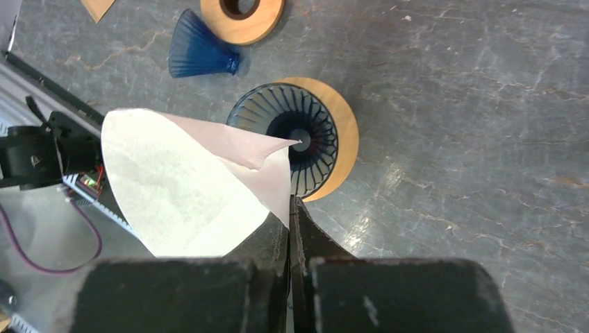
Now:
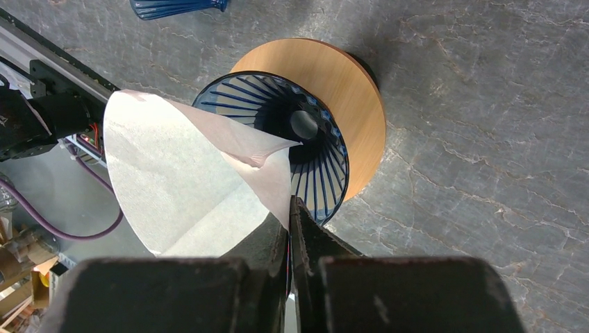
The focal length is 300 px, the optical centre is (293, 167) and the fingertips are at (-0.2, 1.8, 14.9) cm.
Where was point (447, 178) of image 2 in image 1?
[406, 202]
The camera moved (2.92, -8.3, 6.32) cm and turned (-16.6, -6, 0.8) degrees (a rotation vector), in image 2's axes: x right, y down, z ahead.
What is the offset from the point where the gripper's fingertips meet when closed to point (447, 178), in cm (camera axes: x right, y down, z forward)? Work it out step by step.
In image 1: (406, 202)
Lens distortion: small
With the camera's turn undone = (406, 202) rotated by (16.6, 6, -0.8) degrees = (445, 112)
Shift in y = 112 - 178 = -66 px
Pixels from centre = 112 - 167 = -55 px
Depth = (focal length * move down - pixels from centre * move ahead) / shift = (300 * (-8.3) - (-55) * 6.32) / (-66) = (-2490 - (-347.6)) / (-66) = -2142.4 / (-66) = 32.5 cm
Right of the camera ≈ 16.9 cm
Down from the camera ≈ 1.3 cm
From the fingertips = (right, down, depth) - fingertips = (16.9, 1.3, 32.5) - (-0.2, 1.8, 14.9) = (17.1, -0.5, 17.6) cm
Would closing now pinch that exact spot? no
